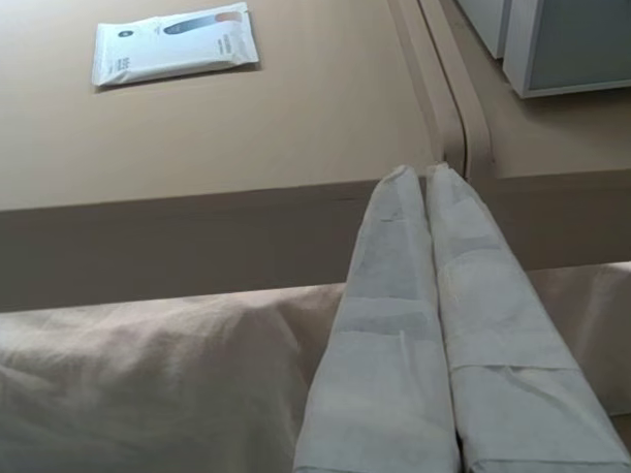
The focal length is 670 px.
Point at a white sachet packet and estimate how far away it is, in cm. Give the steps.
Location: (192, 41)
Opposite edges: (95, 57), (251, 33)
Size in pixels = √((251 - 95)² + (57 - 33)²) = 158 px
True size ≈ 12.3 cm
Depth = focal length × true size / size in pixels = 670 × 12.3 / 158 = 52.2 cm
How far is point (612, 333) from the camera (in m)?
0.75
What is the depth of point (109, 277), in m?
0.45
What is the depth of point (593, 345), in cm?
75.8
